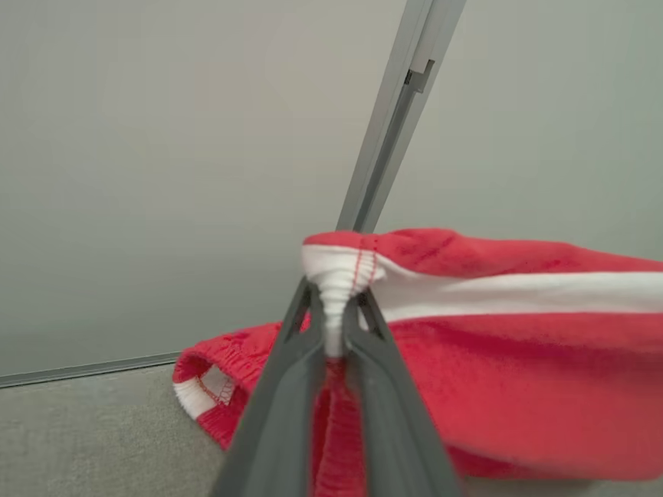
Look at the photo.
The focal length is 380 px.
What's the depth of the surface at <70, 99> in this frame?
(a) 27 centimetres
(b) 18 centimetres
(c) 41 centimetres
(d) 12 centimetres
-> a
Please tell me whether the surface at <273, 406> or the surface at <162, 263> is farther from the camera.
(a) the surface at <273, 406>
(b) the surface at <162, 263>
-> b
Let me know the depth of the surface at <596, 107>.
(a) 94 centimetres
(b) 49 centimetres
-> b
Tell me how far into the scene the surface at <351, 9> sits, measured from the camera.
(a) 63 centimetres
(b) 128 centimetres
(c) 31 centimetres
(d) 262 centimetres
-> c
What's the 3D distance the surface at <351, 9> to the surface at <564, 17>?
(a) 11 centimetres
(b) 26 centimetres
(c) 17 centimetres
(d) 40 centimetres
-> b
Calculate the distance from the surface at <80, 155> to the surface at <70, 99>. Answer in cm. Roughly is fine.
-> 5 centimetres
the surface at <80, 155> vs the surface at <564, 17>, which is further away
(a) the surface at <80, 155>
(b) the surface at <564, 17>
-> b
